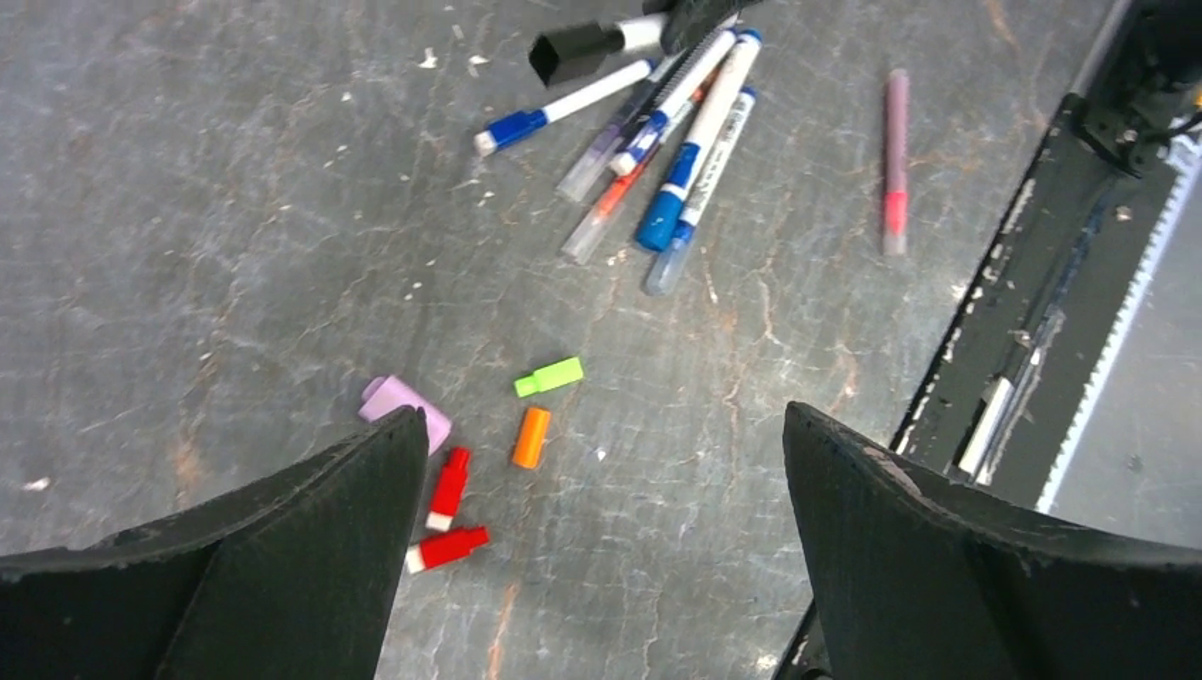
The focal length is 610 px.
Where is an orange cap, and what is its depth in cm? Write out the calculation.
Position in the image: (528, 452)
Endpoints: (524, 466), (539, 408)
Size in the image = √((539 − 524)² + (466 − 408)²) = 60 px
Physical size ≈ 3.0 cm
Distance from the camera = focal length × physical size / size in the image = 610 × 3.0 / 60 = 30.5 cm
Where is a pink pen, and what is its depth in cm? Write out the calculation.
Position in the image: (899, 81)
Endpoints: (894, 255), (896, 70)
Size in the image = √((896 − 894)² + (255 − 70)²) = 185 px
Physical size ≈ 11.9 cm
Distance from the camera = focal length × physical size / size in the image = 610 × 11.9 / 185 = 39.2 cm
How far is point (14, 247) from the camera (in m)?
0.268
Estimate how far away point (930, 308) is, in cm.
39.5
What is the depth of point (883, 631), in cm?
9.4
